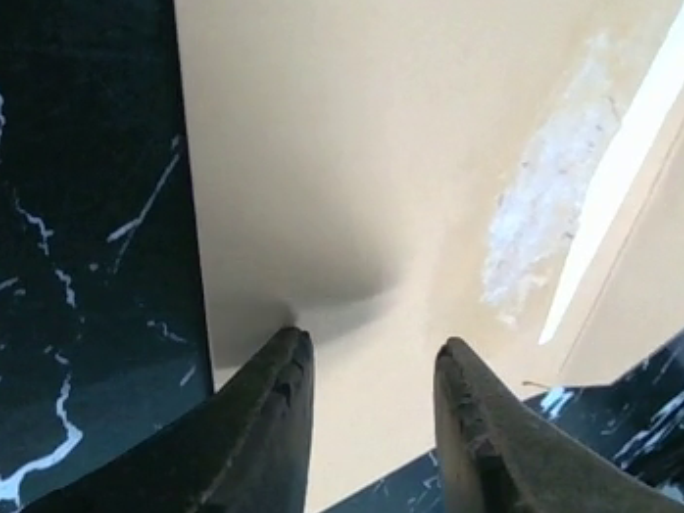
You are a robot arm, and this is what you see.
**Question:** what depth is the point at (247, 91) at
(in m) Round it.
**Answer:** 0.10 m

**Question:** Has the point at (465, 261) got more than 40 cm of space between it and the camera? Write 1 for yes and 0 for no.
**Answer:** 0

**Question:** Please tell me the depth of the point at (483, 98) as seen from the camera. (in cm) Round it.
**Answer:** 13 cm

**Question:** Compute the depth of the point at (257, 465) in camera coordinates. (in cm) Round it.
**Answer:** 9 cm

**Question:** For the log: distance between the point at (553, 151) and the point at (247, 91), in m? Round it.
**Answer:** 0.07 m

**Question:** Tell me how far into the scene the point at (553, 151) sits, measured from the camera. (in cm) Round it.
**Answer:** 15 cm

